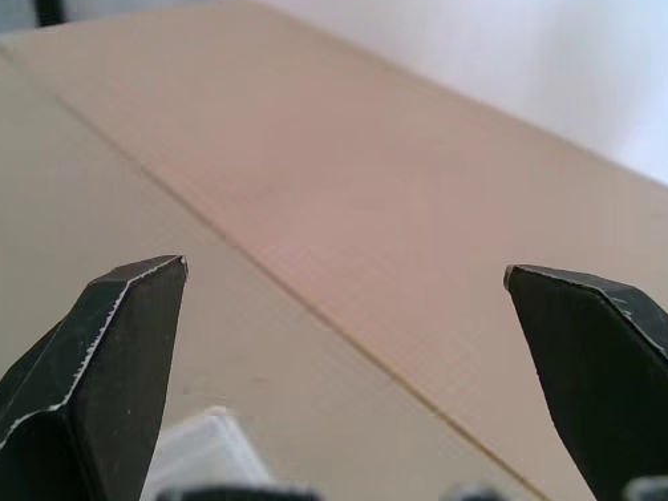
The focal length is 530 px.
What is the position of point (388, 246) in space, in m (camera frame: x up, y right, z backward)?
(0.004, 0.042, -0.413)

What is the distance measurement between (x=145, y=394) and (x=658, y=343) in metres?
0.071

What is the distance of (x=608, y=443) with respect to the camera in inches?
3.02

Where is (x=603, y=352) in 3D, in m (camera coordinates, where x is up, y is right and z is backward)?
(-0.014, 0.038, -0.076)

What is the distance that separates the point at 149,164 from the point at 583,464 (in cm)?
42.9

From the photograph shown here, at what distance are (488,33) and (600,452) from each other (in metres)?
0.607

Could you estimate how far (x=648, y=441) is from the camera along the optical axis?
0.070 m

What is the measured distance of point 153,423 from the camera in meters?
0.083

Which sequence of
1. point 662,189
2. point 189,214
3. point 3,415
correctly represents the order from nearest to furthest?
point 3,415 < point 189,214 < point 662,189

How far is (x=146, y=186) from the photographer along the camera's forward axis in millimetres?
421

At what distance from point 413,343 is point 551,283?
0.838 feet

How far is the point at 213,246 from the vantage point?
14.99 inches

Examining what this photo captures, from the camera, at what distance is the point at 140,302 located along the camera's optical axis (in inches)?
3.02

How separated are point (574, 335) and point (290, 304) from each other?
0.275 m

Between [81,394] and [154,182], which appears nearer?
[81,394]

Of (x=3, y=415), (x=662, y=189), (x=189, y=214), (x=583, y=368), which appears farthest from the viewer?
(x=662, y=189)

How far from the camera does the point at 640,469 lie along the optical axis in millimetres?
71

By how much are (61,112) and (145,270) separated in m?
0.498

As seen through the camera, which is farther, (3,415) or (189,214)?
(189,214)

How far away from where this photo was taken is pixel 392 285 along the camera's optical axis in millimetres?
379

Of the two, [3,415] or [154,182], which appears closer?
[3,415]

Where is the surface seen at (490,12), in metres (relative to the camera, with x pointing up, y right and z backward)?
(0.270, 0.177, -0.588)

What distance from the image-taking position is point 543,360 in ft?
0.304
